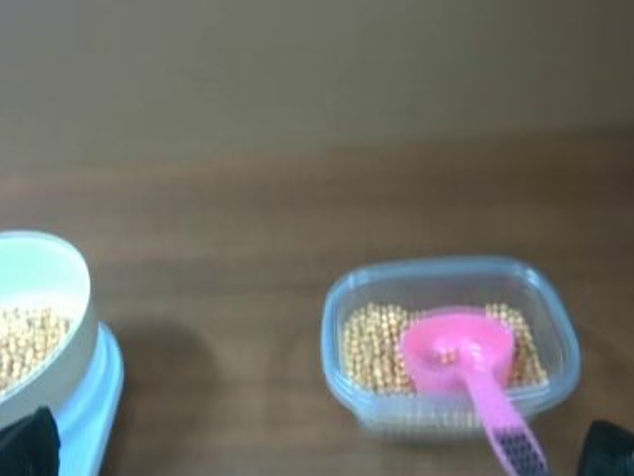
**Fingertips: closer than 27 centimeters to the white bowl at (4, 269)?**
No

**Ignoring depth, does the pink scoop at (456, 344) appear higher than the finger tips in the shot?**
Yes

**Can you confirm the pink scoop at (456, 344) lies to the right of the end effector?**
Yes

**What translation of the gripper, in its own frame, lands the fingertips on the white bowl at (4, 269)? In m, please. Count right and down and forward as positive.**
-0.25, 0.12, 0.30

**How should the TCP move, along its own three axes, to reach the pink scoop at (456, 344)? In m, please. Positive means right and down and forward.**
0.10, 0.15, 0.25

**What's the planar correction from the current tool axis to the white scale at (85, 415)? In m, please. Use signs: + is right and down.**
-0.17, 0.19

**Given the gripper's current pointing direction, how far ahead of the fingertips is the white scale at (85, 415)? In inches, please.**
9

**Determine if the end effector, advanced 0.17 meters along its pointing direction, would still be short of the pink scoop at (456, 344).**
Yes

